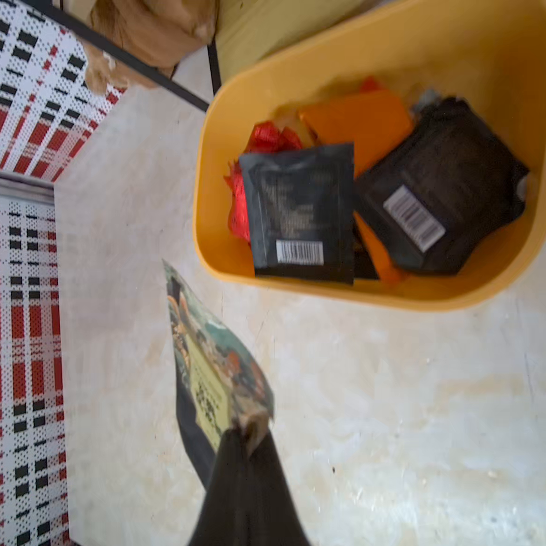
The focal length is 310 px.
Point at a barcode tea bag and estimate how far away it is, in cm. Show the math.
Location: (297, 185)
Edges: (249, 216), (352, 213)
Size in pixels = sqrt((352 - 249)^2 + (216 - 213)^2) = 103 px
Real size ≈ 7.5 cm
Distance from the camera = focal length * real size / size in pixels = 310 * 7.5 / 103 = 22.6 cm
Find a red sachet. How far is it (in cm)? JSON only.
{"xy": [269, 141], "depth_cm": 26.8}
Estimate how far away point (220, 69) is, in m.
0.366
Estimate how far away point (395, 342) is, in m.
0.238
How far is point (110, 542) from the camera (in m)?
0.501
